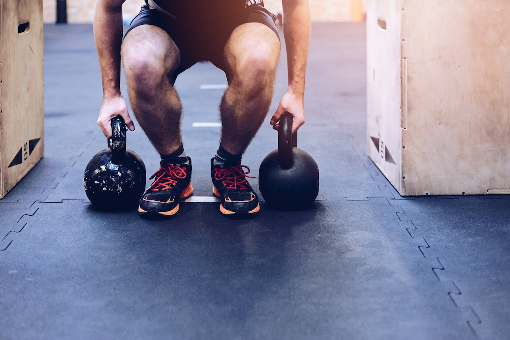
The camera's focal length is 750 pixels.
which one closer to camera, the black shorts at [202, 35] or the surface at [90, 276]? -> The surface at [90, 276].
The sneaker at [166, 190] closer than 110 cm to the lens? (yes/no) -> No.
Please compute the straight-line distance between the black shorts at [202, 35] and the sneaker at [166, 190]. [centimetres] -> 47.7 cm.
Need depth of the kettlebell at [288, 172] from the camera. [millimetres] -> 2223 mm.
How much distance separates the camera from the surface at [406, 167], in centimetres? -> 235.7 cm.
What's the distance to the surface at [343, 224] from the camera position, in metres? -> 2.183 m.
